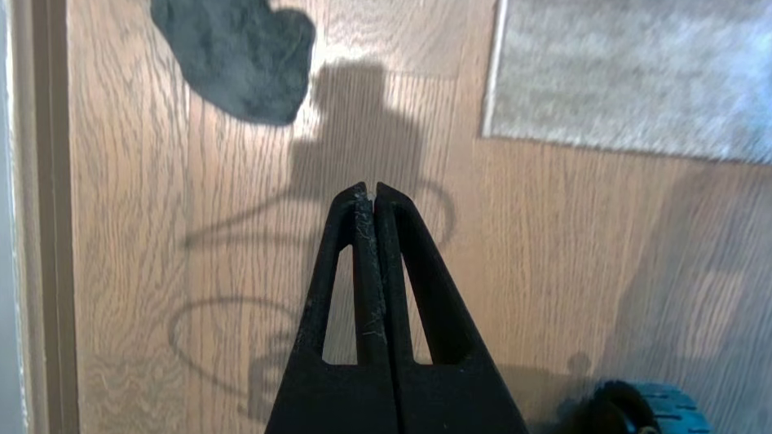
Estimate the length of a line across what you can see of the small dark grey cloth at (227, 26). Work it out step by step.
True size ≈ 13.7 cm
Edge pixels: (157, 26), (314, 26)
Size in pixels = 314 − 157 = 157 px
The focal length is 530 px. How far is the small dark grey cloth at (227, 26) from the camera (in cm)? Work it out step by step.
Depth = focal length × true size ÷ size in pixels = 530 × 13.7 ÷ 157 = 46.2 cm
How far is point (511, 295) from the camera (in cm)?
56.3
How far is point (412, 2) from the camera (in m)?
0.487
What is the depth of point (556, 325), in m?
0.572
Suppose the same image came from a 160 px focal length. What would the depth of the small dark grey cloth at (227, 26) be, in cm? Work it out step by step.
Depth = focal length × true size ÷ size in pixels = 160 × 13.7 ÷ 157 = 14.0 cm
